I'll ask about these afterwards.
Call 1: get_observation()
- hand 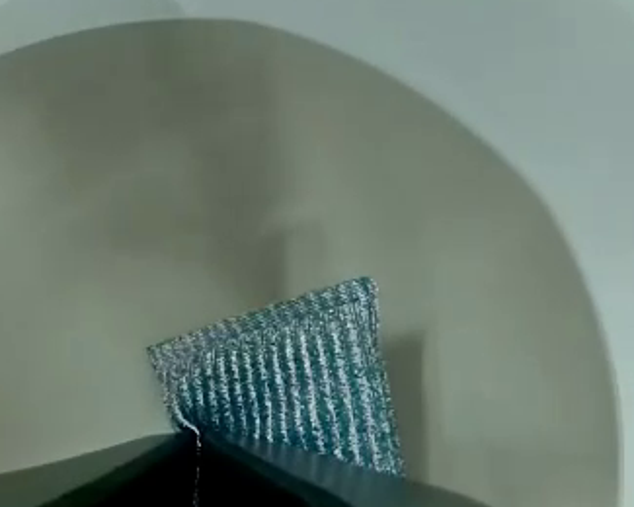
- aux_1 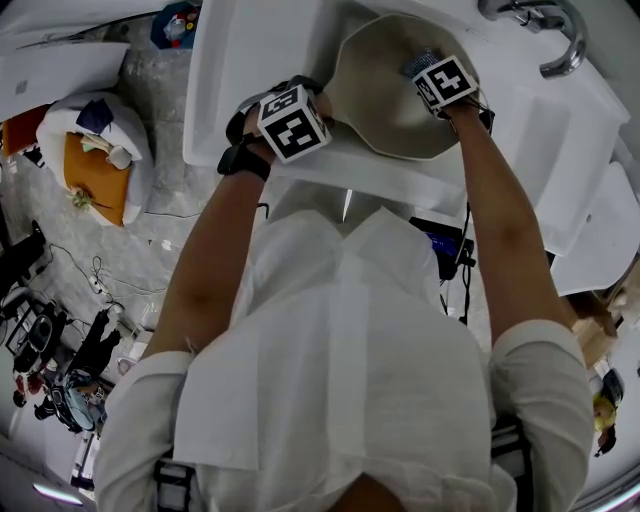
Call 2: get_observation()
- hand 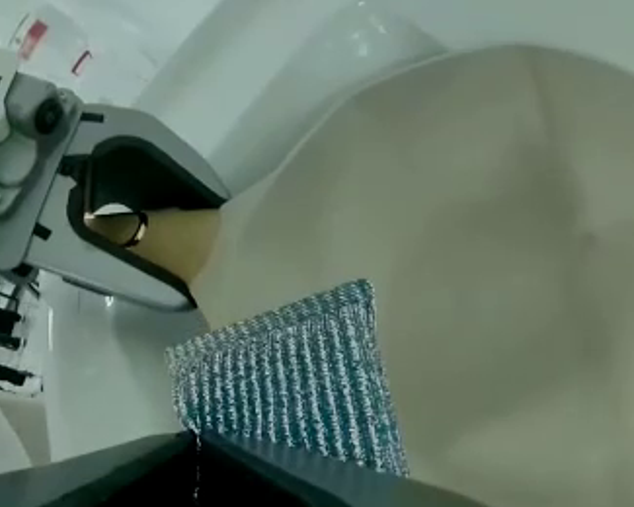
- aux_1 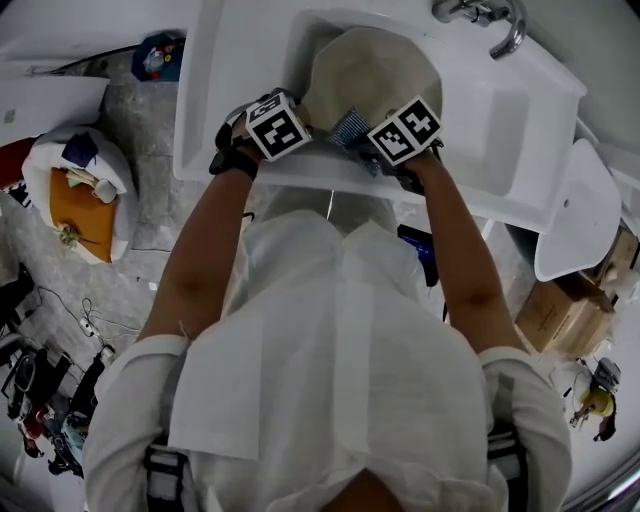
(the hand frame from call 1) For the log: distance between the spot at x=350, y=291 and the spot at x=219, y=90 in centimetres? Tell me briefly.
About 9.8 cm.

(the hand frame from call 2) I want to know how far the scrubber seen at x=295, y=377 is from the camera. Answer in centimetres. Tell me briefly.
10.8 cm from the camera.

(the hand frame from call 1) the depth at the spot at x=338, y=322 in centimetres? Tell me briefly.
11.7 cm from the camera.

